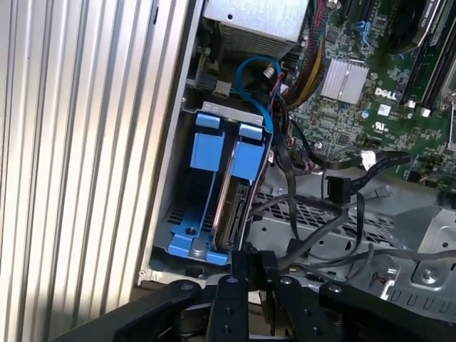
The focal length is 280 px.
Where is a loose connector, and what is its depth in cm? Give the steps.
Location: (335, 188)
Edge pixels: (339, 177), (339, 204)
Size in pixels = 204 − 177 = 27 px
Real size ≈ 1.5 cm
Distance from the camera = focal length × real size ÷ size in pixels = 280 × 1.5 ÷ 27 = 15.6 cm
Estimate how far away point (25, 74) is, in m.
0.340
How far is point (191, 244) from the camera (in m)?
0.237
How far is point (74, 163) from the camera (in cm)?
36.6
